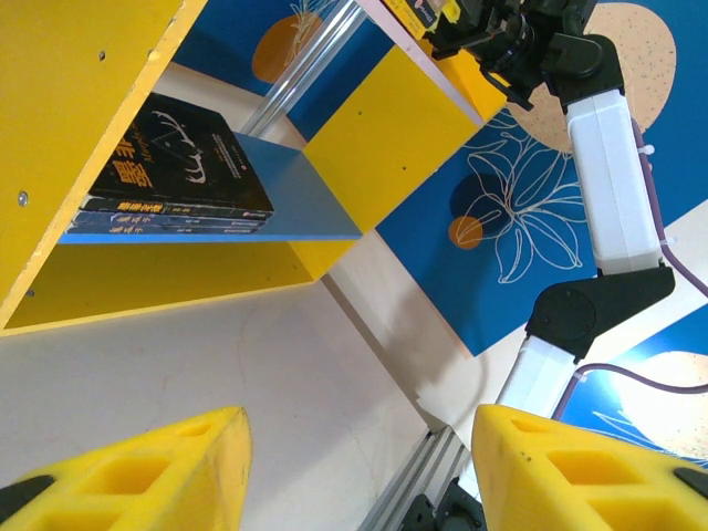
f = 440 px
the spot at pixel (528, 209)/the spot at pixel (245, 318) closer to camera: the spot at pixel (245, 318)
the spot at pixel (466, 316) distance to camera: 80.3 cm
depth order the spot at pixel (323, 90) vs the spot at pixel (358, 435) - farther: the spot at pixel (323, 90)
